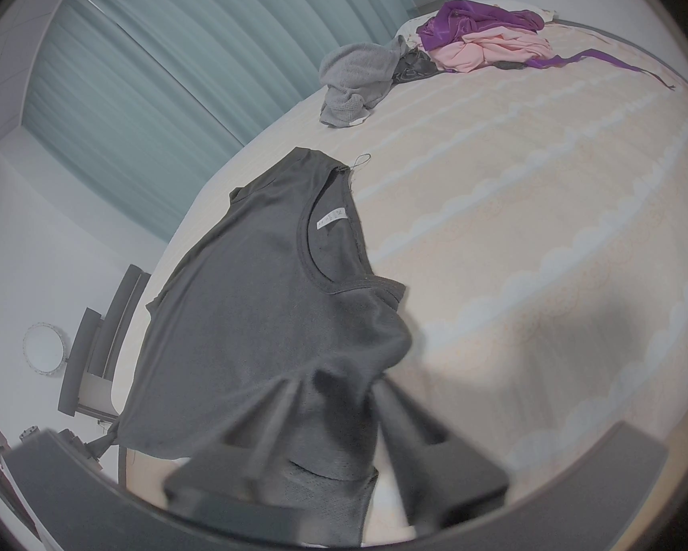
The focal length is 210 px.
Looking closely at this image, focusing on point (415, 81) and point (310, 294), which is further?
point (415, 81)

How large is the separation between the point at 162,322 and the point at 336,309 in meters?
0.432

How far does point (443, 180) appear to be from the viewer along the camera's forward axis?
6.35 inches

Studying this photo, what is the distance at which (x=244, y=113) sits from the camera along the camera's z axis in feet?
3.693

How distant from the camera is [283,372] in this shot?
14.7 cm

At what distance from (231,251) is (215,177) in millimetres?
1072

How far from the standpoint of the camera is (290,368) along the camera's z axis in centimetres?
14.5

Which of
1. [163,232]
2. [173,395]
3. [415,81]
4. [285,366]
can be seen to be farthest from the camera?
[163,232]

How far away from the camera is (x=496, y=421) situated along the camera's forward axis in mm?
75

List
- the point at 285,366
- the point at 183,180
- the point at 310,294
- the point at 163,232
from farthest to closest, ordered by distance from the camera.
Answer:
the point at 163,232
the point at 183,180
the point at 310,294
the point at 285,366

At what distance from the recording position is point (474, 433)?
0.078 m

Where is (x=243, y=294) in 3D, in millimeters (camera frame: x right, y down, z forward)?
(-114, 23, 222)

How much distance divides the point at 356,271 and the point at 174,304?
40.8 cm

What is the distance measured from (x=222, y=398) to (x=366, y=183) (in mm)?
267

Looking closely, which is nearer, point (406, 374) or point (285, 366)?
point (406, 374)

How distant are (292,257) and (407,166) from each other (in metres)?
0.152

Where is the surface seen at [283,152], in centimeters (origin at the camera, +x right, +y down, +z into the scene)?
(-14.8, -30.5, 45.1)

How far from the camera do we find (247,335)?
0.611 feet

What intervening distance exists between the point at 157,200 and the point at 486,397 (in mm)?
2575

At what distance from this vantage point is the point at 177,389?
0.209m

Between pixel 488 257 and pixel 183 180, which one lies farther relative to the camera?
pixel 183 180

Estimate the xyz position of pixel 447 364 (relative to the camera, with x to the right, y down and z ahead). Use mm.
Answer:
(56, 48, 102)

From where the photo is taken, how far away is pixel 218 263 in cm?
30.6
